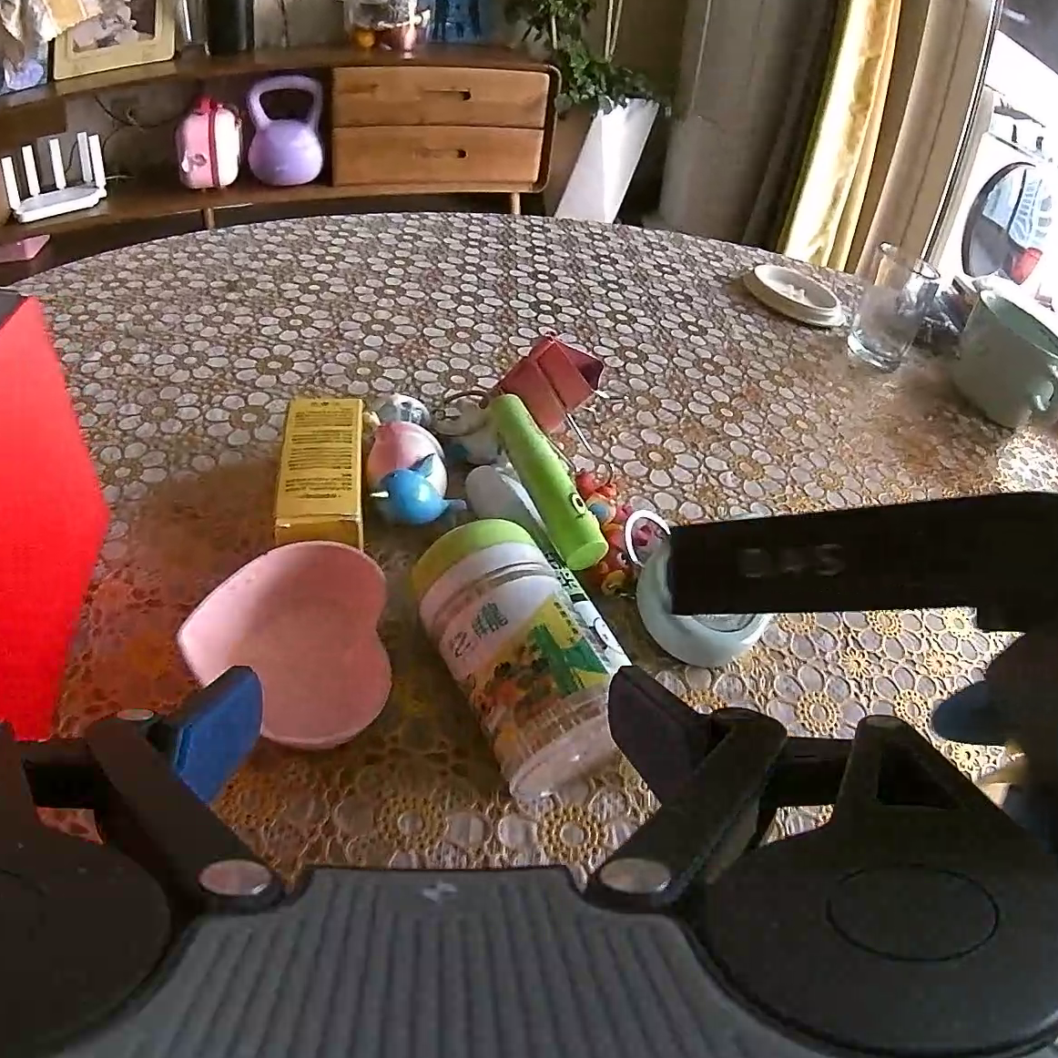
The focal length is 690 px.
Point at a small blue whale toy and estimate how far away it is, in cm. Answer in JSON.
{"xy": [417, 496], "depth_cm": 24.6}
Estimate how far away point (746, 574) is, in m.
0.122
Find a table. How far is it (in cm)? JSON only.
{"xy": [444, 290], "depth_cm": 41.6}
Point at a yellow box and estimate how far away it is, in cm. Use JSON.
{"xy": [321, 473], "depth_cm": 24.7}
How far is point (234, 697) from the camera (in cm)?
12.7
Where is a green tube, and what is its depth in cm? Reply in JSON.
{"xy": [547, 483], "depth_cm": 25.1}
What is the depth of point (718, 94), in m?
1.361
